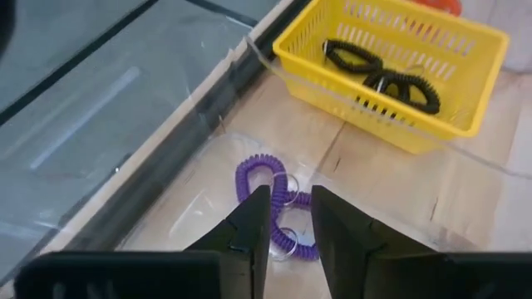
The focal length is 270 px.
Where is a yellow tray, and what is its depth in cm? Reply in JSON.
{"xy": [421, 40], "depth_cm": 24.2}
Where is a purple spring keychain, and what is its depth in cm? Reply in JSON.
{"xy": [283, 196], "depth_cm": 20.3}
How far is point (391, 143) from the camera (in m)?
0.23
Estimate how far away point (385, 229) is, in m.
0.07
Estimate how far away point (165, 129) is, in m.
0.22
